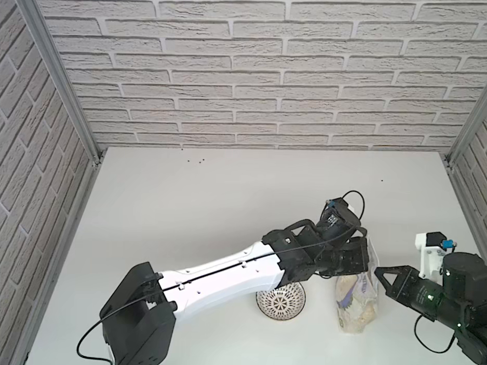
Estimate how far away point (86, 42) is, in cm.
96.4
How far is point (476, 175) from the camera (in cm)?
114.9
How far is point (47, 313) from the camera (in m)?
0.894
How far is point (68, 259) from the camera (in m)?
0.994
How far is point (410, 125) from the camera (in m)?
1.182
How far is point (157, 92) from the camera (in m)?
1.078
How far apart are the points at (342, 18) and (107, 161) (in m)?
0.831
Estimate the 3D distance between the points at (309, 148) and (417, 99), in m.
0.353
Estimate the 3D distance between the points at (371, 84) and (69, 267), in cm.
95.6
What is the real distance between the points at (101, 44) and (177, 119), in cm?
28.9
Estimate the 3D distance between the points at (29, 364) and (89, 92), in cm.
71.3
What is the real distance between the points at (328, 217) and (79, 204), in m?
0.858
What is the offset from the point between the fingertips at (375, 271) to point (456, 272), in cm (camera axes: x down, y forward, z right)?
-4.0, -19.8, 5.8
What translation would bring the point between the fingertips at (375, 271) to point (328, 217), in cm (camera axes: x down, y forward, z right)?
-11.9, -16.1, -12.6
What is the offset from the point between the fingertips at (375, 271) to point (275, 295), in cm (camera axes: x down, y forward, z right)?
9.0, 15.0, -19.3
